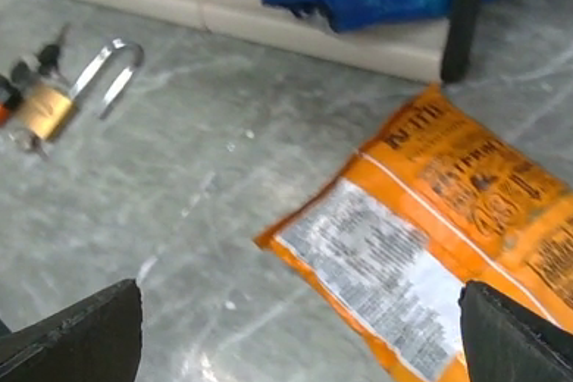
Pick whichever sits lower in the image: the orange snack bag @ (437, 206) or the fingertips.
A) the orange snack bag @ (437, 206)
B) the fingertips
B) the fingertips
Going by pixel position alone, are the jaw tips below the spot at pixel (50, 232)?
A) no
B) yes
B) yes
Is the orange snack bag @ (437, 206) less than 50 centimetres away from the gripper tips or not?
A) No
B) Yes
B) Yes
